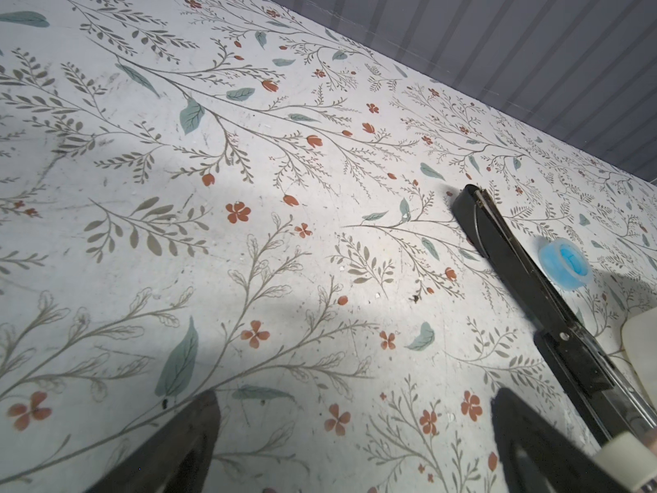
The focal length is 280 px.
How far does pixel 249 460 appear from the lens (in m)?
0.132

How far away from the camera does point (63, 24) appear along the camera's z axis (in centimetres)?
23.5

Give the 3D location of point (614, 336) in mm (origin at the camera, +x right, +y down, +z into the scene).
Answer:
(292, 86, 253)

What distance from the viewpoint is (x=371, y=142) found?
0.940 ft

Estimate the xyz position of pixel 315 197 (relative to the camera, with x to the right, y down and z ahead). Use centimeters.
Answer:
(-0.9, -3.7, 22.4)

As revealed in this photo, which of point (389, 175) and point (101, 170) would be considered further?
point (389, 175)

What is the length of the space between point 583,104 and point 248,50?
591mm

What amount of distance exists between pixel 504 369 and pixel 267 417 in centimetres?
17.1

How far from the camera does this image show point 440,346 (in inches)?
7.48

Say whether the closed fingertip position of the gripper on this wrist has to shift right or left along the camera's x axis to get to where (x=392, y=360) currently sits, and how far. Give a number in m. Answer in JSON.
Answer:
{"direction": "right", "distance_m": 0.033}

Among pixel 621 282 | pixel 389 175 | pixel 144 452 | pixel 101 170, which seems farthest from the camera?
pixel 621 282

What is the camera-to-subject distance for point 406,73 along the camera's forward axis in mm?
401

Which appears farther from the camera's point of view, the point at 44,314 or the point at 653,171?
the point at 653,171

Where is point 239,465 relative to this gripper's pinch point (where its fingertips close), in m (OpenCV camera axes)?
(-0.049, 0.042, 0.037)

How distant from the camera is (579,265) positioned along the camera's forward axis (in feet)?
0.884

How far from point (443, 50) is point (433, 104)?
13.1 cm

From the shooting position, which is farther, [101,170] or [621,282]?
[621,282]

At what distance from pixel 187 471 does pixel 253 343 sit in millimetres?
73

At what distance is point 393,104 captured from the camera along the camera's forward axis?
0.342 metres

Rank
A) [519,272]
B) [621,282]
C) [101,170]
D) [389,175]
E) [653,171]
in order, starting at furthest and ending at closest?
[653,171] → [621,282] → [389,175] → [519,272] → [101,170]

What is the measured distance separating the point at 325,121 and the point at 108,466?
0.270m

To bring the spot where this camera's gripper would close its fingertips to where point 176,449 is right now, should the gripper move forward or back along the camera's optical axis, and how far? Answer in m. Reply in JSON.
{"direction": "back", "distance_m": 0.017}

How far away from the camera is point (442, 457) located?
15.4cm

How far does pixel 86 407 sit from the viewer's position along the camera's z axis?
0.127 metres

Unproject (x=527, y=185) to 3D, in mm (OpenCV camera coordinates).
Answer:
(272, -78, 352)

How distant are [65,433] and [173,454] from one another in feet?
0.269

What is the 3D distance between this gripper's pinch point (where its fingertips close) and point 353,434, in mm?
70
